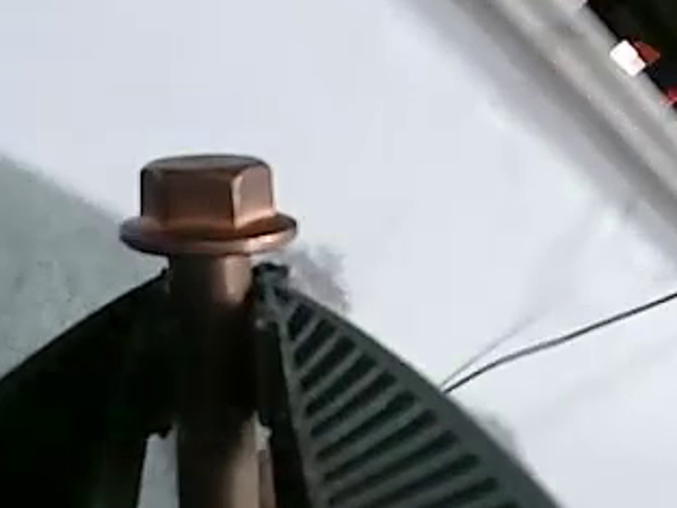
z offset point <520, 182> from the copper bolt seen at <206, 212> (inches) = 23.4
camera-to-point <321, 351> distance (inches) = 4.4
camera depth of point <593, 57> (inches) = 25.2
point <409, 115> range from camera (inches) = 24.6
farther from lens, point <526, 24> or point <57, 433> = point <526, 24>
